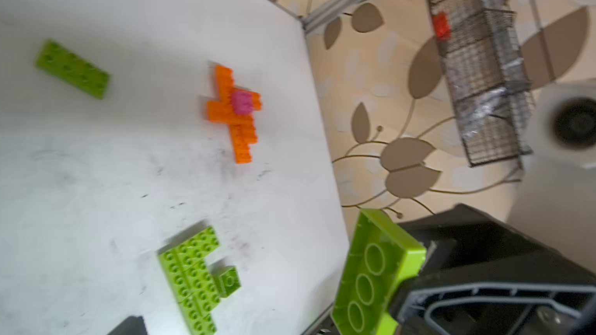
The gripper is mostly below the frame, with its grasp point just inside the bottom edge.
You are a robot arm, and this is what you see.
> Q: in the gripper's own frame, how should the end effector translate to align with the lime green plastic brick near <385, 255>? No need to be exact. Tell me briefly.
Translate 5 centimetres right and 1 centimetre up.
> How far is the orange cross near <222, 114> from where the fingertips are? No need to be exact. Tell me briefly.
roughly 38 centimetres
